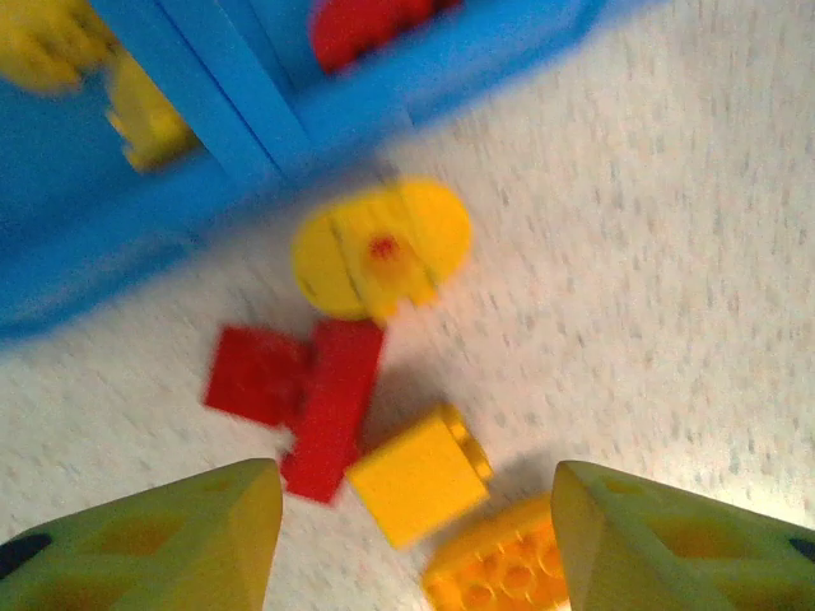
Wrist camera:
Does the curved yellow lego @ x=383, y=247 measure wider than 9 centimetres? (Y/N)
N.
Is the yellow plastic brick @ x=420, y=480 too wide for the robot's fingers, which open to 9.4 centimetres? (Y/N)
N.
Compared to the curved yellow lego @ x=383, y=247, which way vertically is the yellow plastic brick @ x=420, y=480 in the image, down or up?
down
